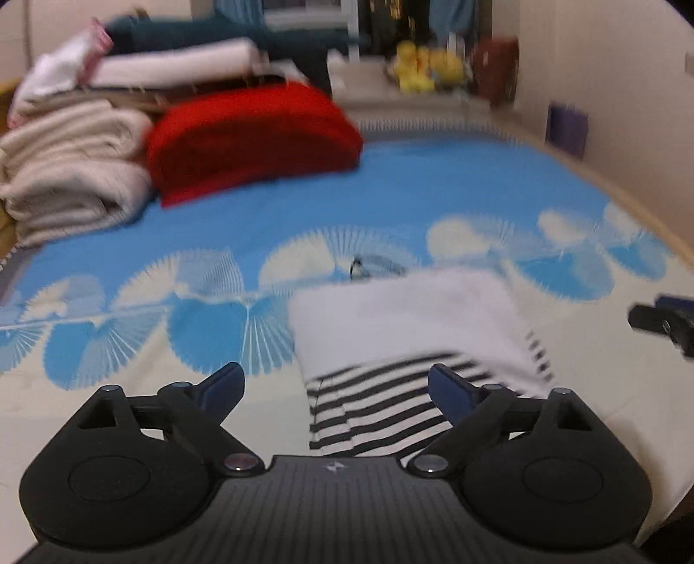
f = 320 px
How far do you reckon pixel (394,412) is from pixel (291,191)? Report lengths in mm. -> Estimated: 608 mm.
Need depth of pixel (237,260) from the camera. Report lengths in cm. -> It's about 57.4 cm away.
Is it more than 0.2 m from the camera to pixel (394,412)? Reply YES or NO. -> YES
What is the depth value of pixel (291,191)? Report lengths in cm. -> About 77.5 cm.
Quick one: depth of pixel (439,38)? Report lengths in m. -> Pixel (439,38) sits about 1.384 m away.
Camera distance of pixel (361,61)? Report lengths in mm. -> About 1692 mm from the camera.
